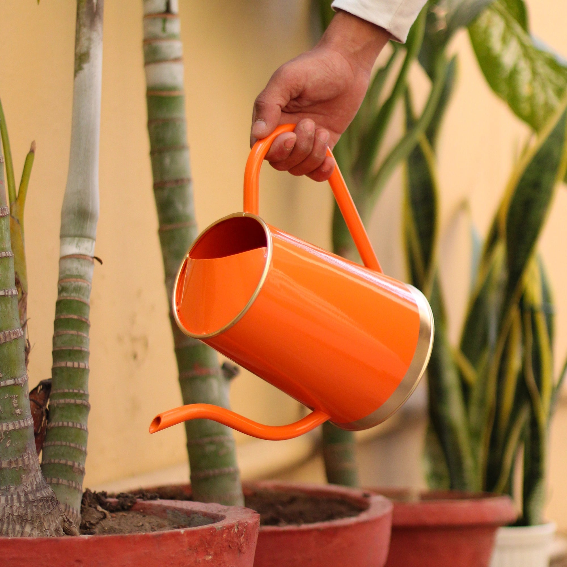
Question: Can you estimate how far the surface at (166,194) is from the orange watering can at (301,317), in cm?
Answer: Estimated: 31.1 centimeters.

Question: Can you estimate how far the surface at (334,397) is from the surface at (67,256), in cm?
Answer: Estimated: 28.1 centimeters.

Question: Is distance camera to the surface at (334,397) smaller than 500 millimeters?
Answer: nope

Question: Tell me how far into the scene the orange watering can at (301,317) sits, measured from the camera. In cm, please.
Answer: That's 84.8 centimeters.

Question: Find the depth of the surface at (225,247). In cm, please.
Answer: About 91.8 centimeters.

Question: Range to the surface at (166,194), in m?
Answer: Roughly 1.097 meters.

